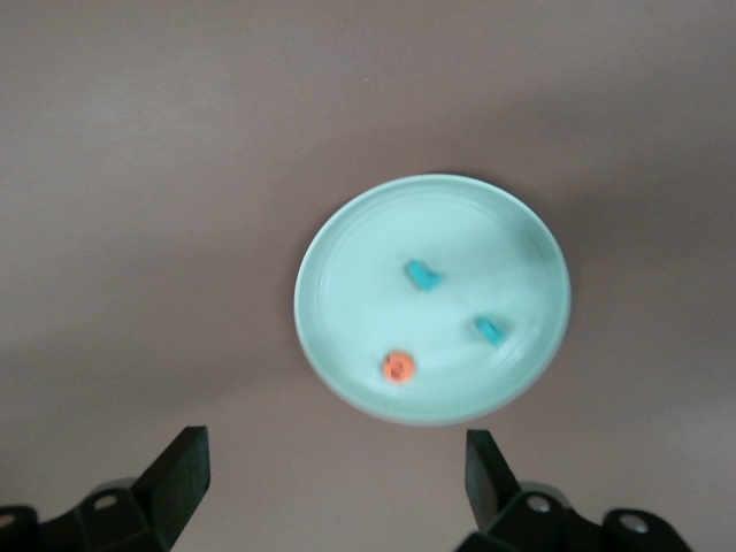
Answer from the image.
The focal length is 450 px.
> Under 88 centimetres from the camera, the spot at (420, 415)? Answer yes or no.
yes
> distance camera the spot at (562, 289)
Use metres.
0.316 metres, roughly.
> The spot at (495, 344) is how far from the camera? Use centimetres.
35.0 centimetres.
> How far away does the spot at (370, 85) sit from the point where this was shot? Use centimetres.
It's roughly 29.1 centimetres from the lens.
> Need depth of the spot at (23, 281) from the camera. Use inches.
13.9 inches, roughly.
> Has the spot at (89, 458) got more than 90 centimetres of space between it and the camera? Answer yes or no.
no
